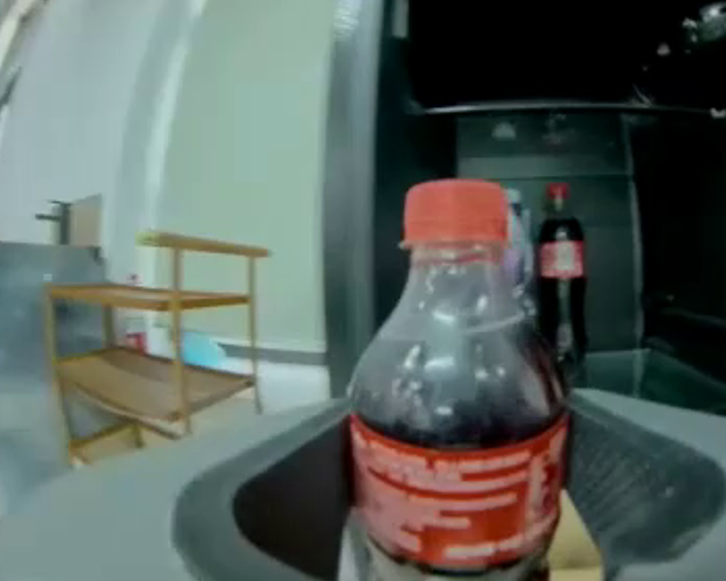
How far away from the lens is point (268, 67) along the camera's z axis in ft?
3.270

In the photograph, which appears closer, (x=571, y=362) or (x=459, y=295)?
(x=459, y=295)

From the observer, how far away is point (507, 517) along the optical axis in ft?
0.218

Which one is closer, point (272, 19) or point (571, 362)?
point (571, 362)

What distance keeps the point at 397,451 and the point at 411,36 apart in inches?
11.70

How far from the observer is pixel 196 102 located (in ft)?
3.670

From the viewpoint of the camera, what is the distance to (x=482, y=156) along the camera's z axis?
420 millimetres

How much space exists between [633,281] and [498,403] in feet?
1.454

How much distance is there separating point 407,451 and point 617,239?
1.496 feet

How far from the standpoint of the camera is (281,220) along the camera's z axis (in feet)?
3.329

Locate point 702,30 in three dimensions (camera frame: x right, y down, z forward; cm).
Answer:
(27.8, -22.2, 10.6)

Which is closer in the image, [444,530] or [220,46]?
[444,530]

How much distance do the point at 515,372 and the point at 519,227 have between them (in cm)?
32.7

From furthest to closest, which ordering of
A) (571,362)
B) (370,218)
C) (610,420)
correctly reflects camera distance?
(571,362), (370,218), (610,420)

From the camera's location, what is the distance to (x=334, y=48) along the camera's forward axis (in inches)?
7.12

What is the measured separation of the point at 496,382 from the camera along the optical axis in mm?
66

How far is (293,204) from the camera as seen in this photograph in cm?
99.5

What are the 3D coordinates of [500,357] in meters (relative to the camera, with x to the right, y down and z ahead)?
(0.032, 0.017, 0.069)

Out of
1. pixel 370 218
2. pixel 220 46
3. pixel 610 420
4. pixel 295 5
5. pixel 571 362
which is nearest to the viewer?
pixel 610 420

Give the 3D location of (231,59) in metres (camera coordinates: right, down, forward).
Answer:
(-0.577, -0.881, 1.054)

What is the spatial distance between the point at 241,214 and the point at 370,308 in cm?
101.1

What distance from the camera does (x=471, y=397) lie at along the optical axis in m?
0.066

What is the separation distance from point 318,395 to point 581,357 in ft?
2.151
